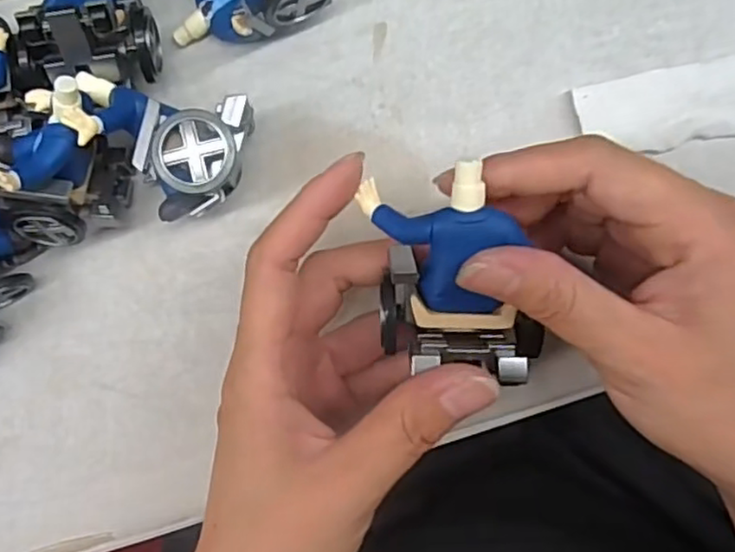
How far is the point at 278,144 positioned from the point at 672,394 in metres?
0.159

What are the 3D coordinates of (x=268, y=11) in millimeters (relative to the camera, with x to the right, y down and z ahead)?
(-36, -96, 232)

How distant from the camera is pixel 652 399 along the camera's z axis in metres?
0.187

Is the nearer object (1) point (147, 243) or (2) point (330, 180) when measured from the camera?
(2) point (330, 180)

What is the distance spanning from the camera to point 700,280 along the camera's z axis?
0.178 m

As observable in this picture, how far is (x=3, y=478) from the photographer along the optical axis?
0.252 m

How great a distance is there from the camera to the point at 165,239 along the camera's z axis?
0.842ft

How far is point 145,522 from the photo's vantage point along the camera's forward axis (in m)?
0.253

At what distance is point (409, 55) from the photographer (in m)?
0.257

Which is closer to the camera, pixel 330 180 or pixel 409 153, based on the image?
pixel 330 180

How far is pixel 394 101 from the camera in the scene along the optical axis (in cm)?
25.6

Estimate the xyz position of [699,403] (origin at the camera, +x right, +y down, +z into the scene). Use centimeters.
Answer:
(8.5, 3.3, 18.3)

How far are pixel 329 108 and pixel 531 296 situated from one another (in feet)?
0.393

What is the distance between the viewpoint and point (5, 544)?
0.251 meters

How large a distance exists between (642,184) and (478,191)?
41mm

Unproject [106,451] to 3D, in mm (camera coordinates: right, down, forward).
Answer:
(-104, 69, 253)

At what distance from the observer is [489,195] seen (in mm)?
187

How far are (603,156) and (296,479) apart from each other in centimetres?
12.1

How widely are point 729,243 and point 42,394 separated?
0.240 m

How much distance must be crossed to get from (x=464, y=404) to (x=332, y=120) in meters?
0.127

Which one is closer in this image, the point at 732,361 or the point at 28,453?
the point at 732,361
